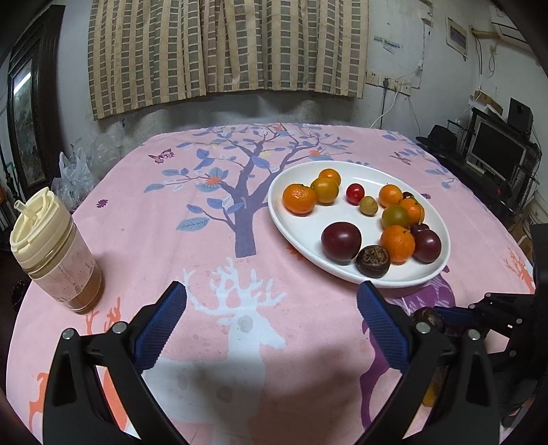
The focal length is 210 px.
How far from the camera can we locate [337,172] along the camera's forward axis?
0.310 metres

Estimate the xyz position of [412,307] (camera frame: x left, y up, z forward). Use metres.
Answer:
(-0.149, -0.086, 0.172)

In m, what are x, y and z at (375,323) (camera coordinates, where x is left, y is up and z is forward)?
(-0.049, -0.046, 0.082)

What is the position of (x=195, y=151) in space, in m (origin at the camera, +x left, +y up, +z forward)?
(0.171, 0.168, 0.435)

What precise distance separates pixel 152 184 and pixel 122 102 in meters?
0.843

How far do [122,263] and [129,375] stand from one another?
211 mm

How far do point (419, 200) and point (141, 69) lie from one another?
123.6 centimetres

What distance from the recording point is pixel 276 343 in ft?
0.509

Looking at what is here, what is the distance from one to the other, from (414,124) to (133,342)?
1528mm

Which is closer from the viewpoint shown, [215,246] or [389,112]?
[215,246]

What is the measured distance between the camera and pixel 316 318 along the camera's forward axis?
0.562ft

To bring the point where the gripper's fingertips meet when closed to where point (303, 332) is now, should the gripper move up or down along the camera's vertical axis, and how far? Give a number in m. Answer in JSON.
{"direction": "down", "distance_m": 0.057}

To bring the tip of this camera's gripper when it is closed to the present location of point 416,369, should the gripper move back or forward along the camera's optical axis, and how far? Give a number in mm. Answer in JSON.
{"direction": "back", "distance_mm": 89}

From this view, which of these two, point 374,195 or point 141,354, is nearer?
point 141,354

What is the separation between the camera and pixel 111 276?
7.44 inches

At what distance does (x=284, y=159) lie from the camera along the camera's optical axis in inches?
16.10

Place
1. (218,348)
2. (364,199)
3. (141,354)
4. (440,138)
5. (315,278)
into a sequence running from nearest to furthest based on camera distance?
(141,354) < (218,348) < (315,278) < (364,199) < (440,138)

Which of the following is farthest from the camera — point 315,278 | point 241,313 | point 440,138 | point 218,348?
point 440,138

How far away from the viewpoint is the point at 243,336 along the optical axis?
160 mm

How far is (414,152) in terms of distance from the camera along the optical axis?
51.3 cm

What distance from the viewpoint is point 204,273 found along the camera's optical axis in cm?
20.7

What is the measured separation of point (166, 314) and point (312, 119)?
115.1 centimetres

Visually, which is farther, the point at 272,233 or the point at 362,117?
the point at 362,117

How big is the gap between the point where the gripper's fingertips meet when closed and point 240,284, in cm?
7.9

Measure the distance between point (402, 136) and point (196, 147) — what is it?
677mm

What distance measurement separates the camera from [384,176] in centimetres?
32.7

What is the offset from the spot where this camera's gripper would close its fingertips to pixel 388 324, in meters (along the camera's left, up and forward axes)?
(-0.050, -0.007, -0.059)
